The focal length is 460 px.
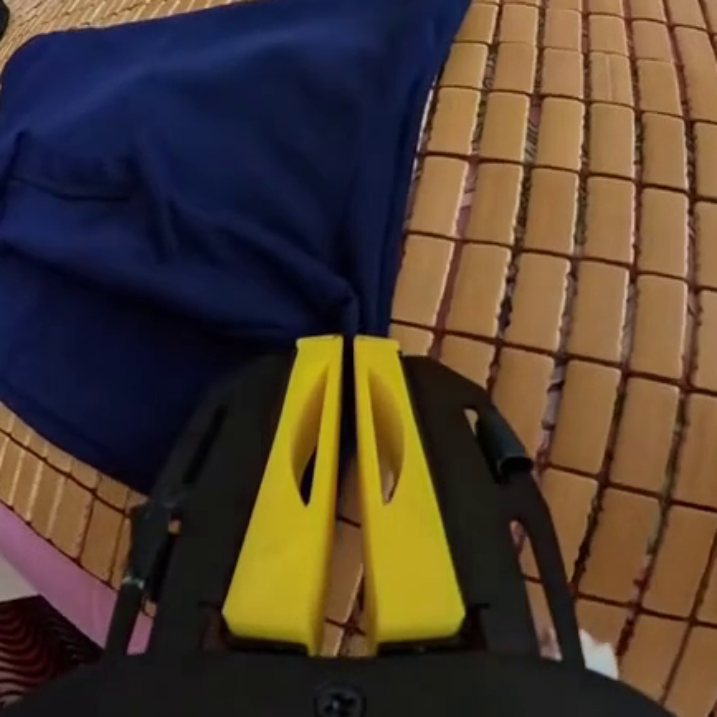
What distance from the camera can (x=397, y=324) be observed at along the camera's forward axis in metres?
0.179

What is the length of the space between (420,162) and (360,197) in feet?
0.118

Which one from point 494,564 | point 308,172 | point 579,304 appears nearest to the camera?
point 494,564

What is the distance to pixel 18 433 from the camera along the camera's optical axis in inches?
9.20

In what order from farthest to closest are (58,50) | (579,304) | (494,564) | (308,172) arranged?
(58,50), (308,172), (579,304), (494,564)

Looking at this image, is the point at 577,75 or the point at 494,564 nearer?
the point at 494,564

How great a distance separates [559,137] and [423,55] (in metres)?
0.075

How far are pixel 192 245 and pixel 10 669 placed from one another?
17.08 inches

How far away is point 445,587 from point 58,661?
50.1 cm

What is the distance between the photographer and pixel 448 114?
19.2cm

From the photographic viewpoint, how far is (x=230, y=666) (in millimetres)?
48

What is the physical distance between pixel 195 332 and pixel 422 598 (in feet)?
0.549

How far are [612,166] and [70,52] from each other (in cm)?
44.3

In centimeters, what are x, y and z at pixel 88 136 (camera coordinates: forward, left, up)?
(25.1, 17.7, 14.5)

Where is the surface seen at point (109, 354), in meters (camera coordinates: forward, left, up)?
(0.213, 0.126, 0.001)

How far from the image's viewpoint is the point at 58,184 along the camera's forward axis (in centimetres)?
25.5

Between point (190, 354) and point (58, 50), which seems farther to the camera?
point (58, 50)

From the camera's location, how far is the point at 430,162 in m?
0.189

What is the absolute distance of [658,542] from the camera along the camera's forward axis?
13.3cm

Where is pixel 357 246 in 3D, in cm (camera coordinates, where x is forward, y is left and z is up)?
(17.7, 0.0, 4.3)

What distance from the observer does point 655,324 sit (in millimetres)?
147

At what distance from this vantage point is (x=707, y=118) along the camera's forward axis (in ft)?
0.504
